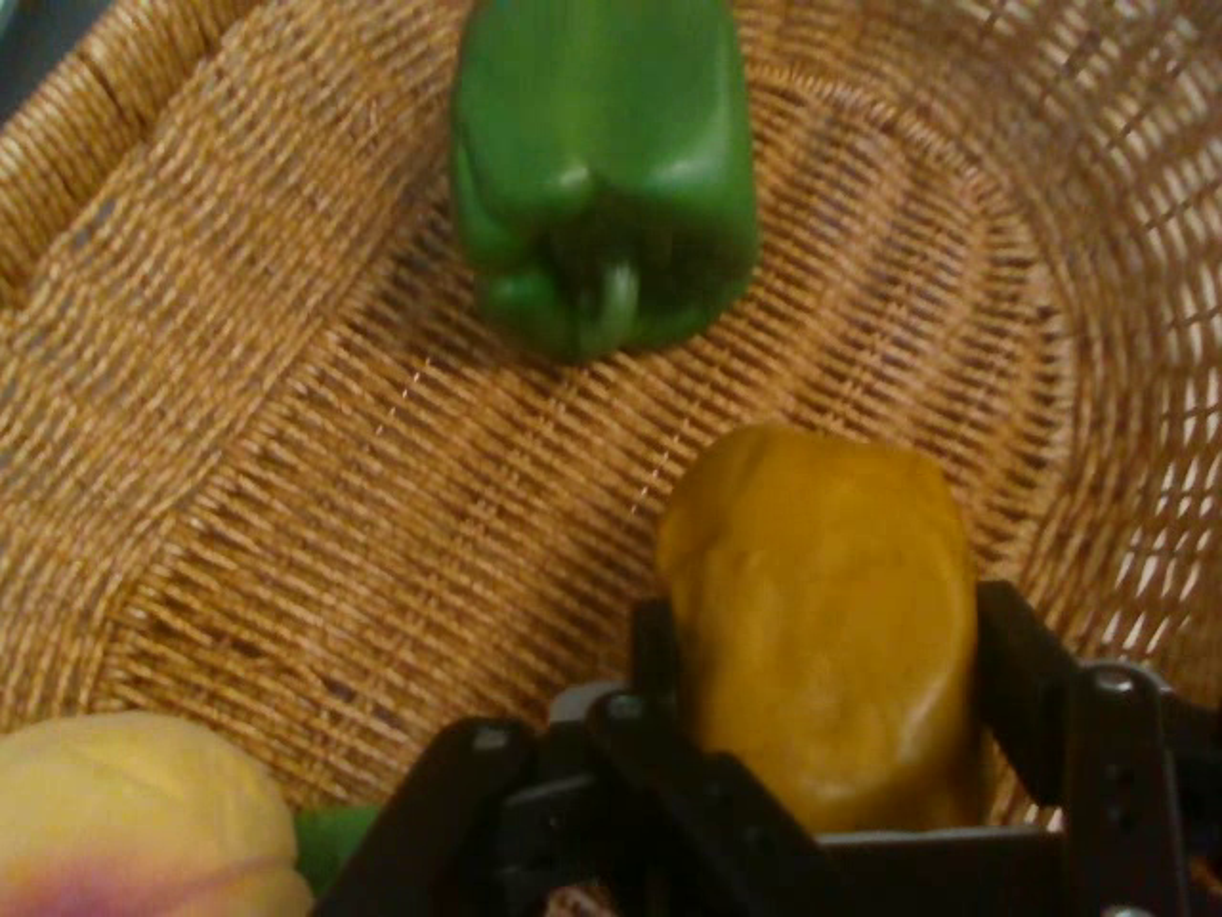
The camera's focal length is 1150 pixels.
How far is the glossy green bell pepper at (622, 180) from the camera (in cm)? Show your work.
Actual size ≈ 6.1 cm
Edges: (451, 180), (753, 180)
Apparent size = 753 − 451 = 302 px
Distance = focal length × actual size ÷ apparent size = 1150 × 6.1 ÷ 302 = 23.2 cm
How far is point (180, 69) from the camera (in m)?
0.249
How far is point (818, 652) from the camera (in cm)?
15.5
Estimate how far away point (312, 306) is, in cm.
27.3
